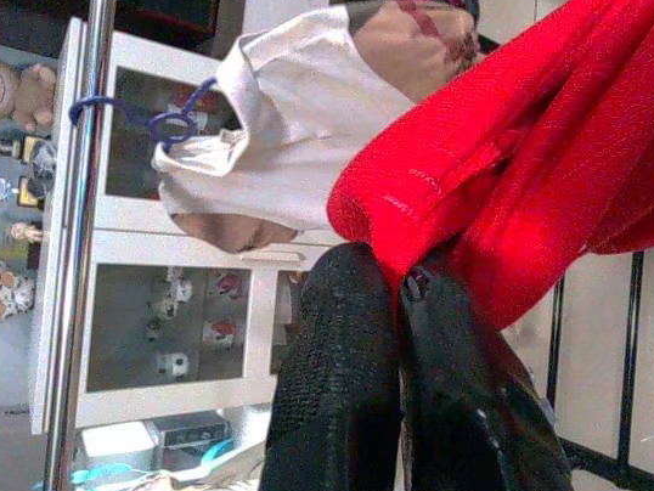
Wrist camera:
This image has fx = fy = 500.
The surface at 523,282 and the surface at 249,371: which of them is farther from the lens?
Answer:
The surface at 249,371, by depth.
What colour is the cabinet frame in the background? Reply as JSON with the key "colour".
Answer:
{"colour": "white"}
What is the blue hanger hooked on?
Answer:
The blue hanger is hooked on a shiny metal pole.
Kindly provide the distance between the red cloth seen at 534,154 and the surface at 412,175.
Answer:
2.2 cm or so.
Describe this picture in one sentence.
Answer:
A black gripper is in front of a red cloth, with a white and brown garment hanging from a metal rail and a white cabinet with glass doors behind.
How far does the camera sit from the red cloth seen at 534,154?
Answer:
Close to 8.7 cm.
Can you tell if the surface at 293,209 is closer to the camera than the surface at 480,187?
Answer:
no
